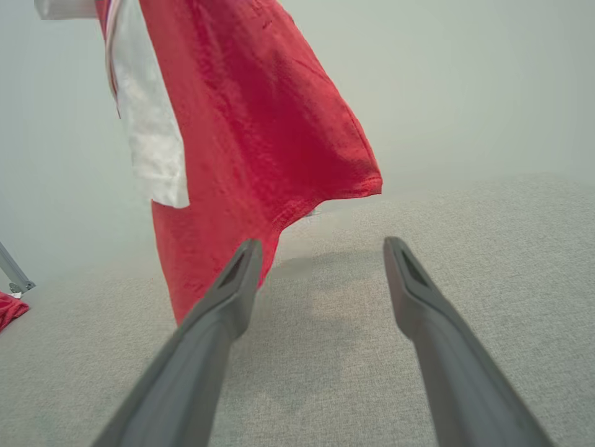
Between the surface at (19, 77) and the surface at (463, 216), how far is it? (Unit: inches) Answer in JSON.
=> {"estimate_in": 41.9}
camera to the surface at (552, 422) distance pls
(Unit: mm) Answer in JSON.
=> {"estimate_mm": 175}
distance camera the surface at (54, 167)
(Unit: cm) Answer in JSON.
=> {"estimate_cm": 87.0}
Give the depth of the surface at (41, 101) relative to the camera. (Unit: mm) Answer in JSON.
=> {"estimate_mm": 792}
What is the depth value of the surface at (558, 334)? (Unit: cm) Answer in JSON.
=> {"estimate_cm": 21.8}
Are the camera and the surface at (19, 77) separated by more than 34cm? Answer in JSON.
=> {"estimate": true}
